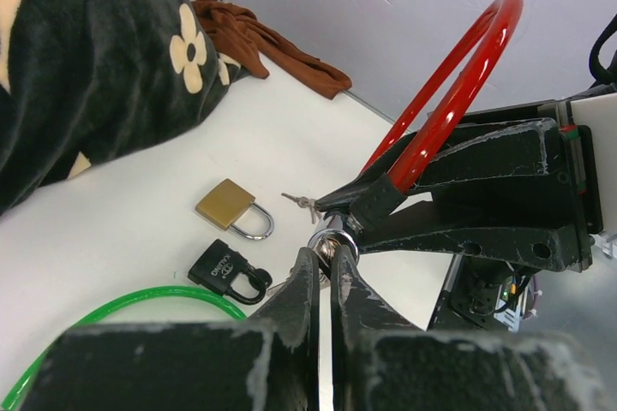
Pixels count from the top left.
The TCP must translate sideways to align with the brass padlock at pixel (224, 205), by 0.142 m to the left.
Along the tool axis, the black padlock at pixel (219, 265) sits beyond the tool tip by 0.143 m.
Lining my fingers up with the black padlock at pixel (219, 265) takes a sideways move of 0.130 m to the left.
